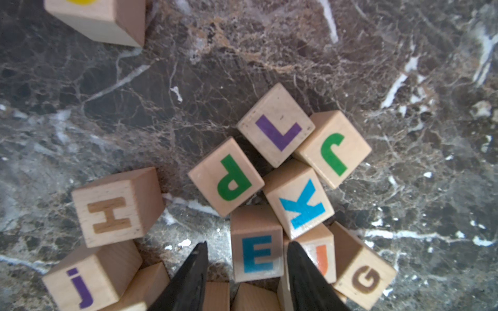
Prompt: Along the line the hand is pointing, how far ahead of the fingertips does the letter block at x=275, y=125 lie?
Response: 2.2 cm along the approach axis.

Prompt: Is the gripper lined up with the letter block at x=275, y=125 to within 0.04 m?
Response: No.

